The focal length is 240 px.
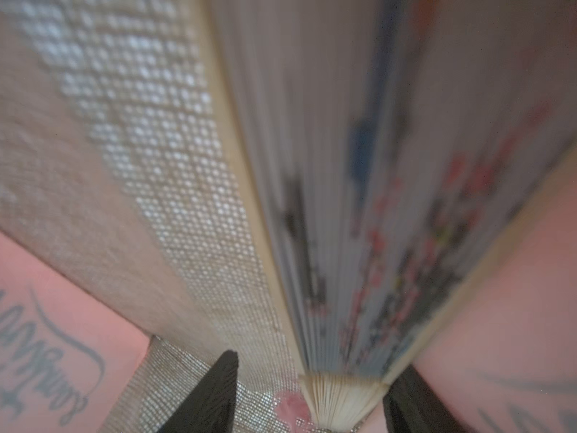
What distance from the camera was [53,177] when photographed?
0.206 ft

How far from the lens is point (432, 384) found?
7.7 centimetres

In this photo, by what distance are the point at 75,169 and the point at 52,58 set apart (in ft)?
0.077

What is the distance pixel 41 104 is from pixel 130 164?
0.063ft

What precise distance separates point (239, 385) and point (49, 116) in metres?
0.197

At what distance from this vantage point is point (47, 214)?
0.242 ft

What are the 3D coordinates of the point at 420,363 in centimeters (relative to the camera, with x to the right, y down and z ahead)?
(4.5, 4.6, 8.2)

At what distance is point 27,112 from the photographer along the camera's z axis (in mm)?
52

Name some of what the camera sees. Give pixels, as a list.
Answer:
- bag (365, 206)

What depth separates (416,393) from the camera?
6.7 centimetres

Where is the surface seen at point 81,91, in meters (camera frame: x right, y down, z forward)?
(-0.042, -0.023, 0.048)

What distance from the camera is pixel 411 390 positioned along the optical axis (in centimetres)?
6.9

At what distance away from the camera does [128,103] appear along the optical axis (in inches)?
1.93

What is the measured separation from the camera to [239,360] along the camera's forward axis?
0.143 m
